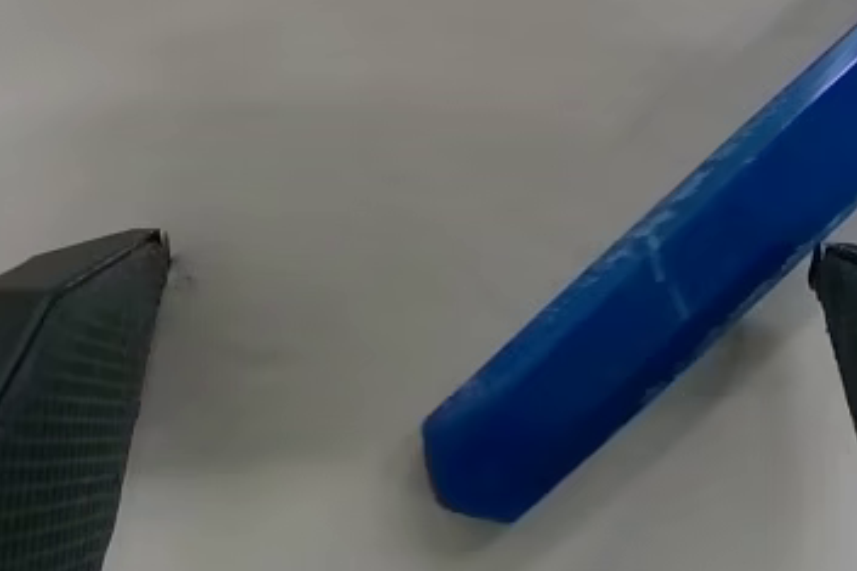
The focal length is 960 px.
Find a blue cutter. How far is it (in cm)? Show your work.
Position in the image: (829, 139)
Edges: (748, 122), (840, 220)
Span in pixels = √((840 - 748)² + (220 - 122)²) = 134 px
Real span ≈ 1.4 cm
Depth = focal length × real span / span in pixels = 960 × 1.4 / 134 = 10.0 cm
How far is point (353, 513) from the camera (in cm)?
10.1
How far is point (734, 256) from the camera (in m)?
0.099
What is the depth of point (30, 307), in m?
0.073
